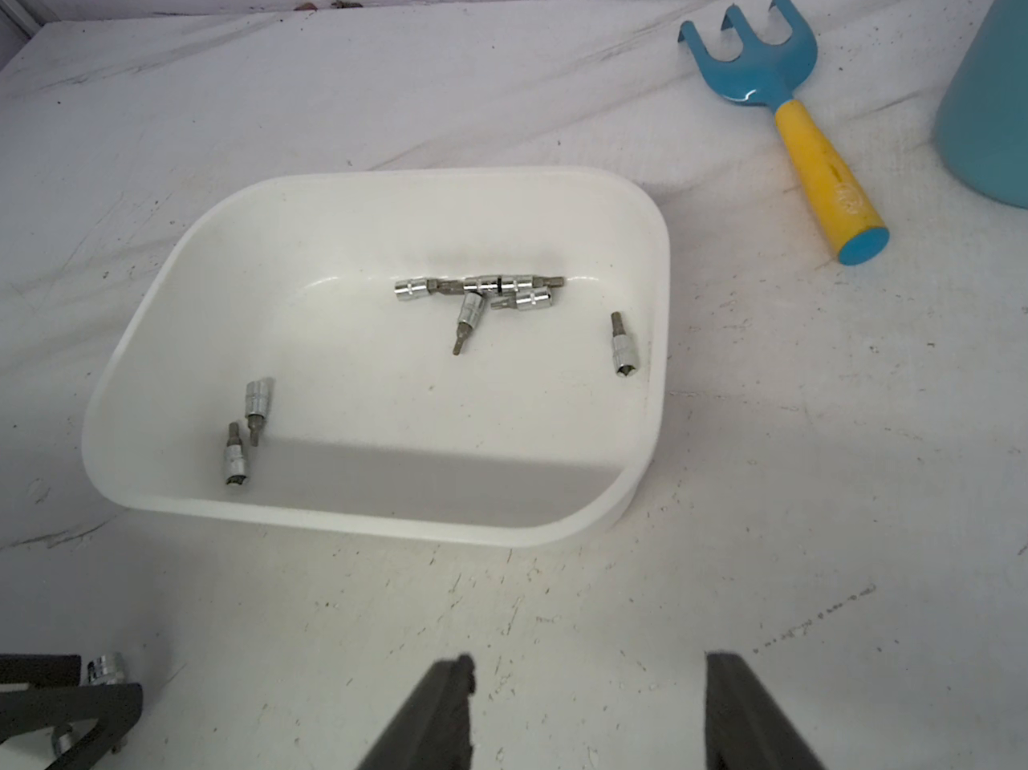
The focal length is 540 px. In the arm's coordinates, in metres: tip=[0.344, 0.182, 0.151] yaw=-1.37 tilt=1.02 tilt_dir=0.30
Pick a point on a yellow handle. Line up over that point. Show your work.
Yellow handle: pixel (855, 230)
Spot straight below the gripper: (637, 710)
Error right in the image ≈ 0.117 m
Error up in the image ≈ 0.189 m
Image right, in the arm's axes = (cos(yaw), sin(yaw)) = (cos(-1.37), sin(-1.37)) = (0.199, -0.980)
Image up, in the arm's axes = (-sin(yaw), cos(yaw)) = (0.980, 0.199)
Move = error right * image right + error up * image up = 0.117 * (0.199, -0.980) + 0.189 * (0.980, 0.199) = (0.209, -0.077) m
Goal = tip + move = (0.344, 0.182) + (0.209, -0.077) = (0.553, 0.105) m
Length of the move = sqrt(0.209^2 + (-0.077)^2) = 0.223 m
Lined up before the move (within 0.02 m)? 0.223 >= 0.02, so no
